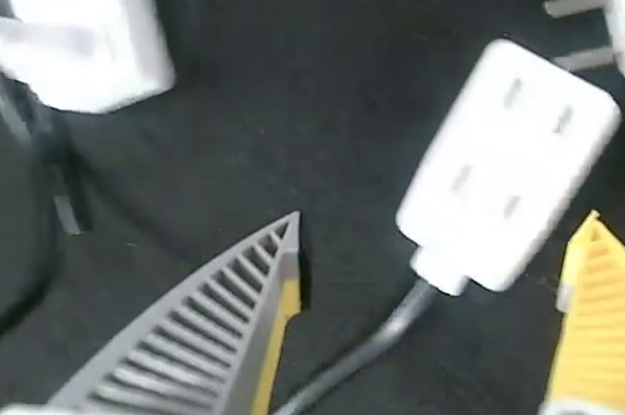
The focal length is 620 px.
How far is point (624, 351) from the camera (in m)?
0.090
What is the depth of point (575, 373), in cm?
8.8
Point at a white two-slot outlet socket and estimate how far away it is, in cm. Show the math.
Position in the image: (508, 164)
Opposite edges: (453, 258), (561, 70)
Apparent size = √((561 - 453)² + (258 - 70)²) = 217 px
True size ≈ 4.8 cm
Distance from the camera = focal length · true size / apparent size = 620 · 4.8 / 217 = 13.7 cm
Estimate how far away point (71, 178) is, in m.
0.186
